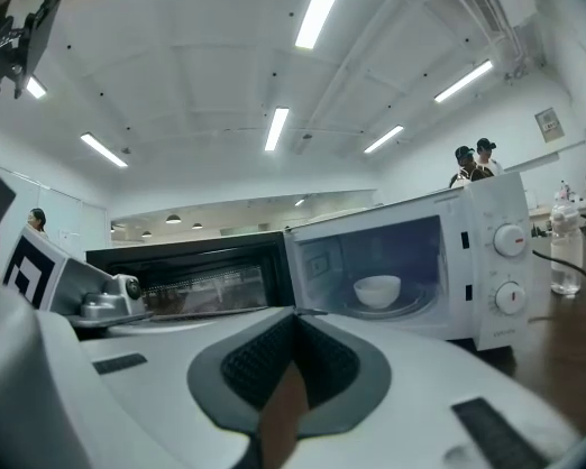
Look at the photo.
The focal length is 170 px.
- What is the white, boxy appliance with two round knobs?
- A microwave oven
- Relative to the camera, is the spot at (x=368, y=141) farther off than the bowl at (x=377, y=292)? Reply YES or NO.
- YES
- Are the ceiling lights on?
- Yes, the ceiling lights are on.
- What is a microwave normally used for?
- Heating food
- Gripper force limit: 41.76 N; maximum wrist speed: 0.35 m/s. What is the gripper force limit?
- 41.76 N
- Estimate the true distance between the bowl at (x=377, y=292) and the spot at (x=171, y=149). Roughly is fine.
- 4.7 m
